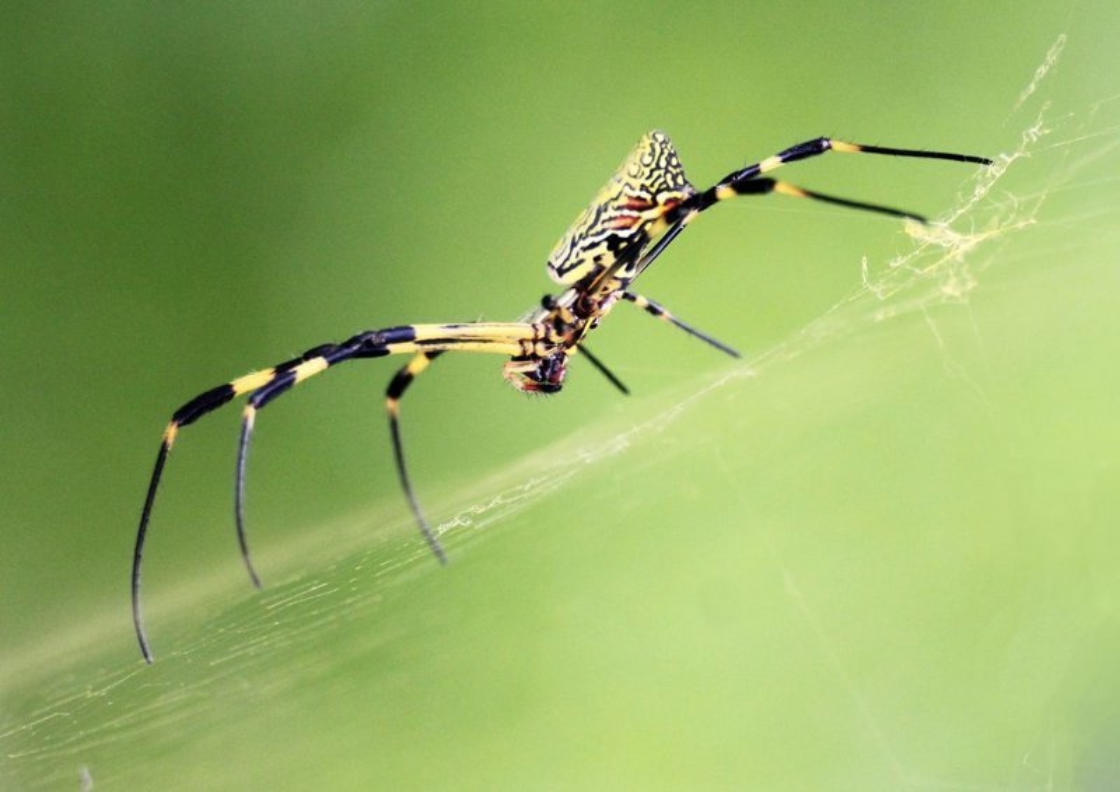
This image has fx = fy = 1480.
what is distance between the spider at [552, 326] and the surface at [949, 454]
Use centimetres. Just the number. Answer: 3.8
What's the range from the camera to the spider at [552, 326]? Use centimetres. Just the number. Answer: 13.3
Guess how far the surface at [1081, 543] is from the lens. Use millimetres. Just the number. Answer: 122
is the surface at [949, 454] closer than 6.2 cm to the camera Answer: no
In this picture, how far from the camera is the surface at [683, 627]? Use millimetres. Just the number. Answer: 138
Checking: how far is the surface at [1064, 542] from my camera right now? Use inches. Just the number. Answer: 4.9
